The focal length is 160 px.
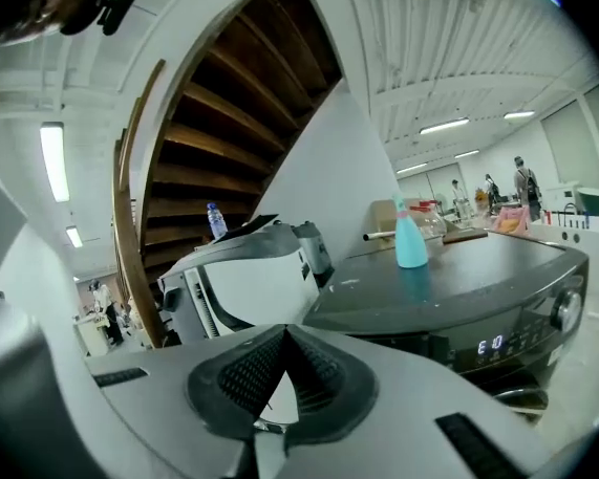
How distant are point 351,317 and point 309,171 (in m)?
1.664

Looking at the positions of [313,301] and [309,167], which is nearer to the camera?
[313,301]

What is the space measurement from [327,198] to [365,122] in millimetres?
981

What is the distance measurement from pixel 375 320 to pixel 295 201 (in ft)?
5.396

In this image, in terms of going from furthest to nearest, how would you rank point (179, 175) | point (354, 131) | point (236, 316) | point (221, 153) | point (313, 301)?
1. point (354, 131)
2. point (221, 153)
3. point (179, 175)
4. point (313, 301)
5. point (236, 316)

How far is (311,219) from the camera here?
1.737 m

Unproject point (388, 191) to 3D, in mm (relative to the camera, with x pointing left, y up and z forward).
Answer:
(-941, 510, 1516)

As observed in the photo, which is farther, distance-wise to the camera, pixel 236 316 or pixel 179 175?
pixel 179 175

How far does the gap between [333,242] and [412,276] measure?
54.45 inches

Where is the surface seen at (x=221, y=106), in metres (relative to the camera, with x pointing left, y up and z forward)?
(0.512, 0.910, 0.812)

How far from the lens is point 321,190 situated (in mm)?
1662

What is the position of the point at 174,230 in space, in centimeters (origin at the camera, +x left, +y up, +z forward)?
(115.6, 9.5, 122.0)

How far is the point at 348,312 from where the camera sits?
27.2 centimetres

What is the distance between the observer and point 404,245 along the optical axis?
37.8 cm

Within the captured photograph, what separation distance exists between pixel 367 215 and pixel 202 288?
1.576m

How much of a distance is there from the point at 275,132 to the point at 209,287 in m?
1.649

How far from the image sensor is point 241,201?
1862 mm

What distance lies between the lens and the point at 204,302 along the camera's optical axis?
491mm

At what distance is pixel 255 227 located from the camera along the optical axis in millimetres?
703

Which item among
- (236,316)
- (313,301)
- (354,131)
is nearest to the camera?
(236,316)

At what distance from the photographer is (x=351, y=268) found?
0.538 m

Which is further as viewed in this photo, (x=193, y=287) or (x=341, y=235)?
(x=341, y=235)

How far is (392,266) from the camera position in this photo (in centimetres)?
42.9
